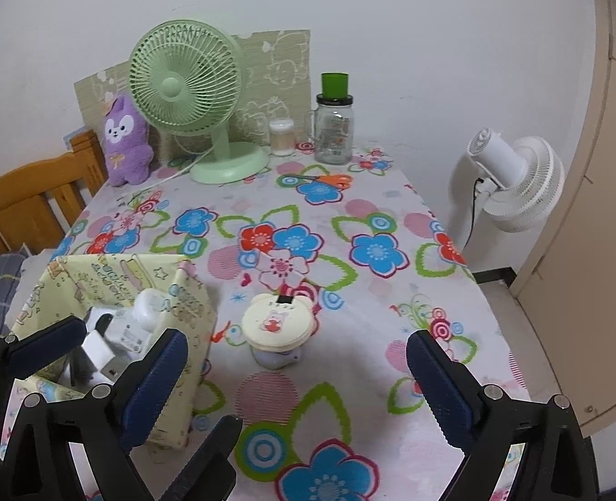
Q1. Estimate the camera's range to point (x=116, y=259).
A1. 23.0 centimetres.

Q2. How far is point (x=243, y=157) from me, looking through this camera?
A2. 54.8 centimetres.

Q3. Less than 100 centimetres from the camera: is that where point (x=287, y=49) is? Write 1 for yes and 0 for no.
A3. 1

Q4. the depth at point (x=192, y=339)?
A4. 22.3 centimetres.

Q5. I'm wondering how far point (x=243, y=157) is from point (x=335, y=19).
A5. 38.0 centimetres.

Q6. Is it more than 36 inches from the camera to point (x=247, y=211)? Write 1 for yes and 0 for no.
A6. 0

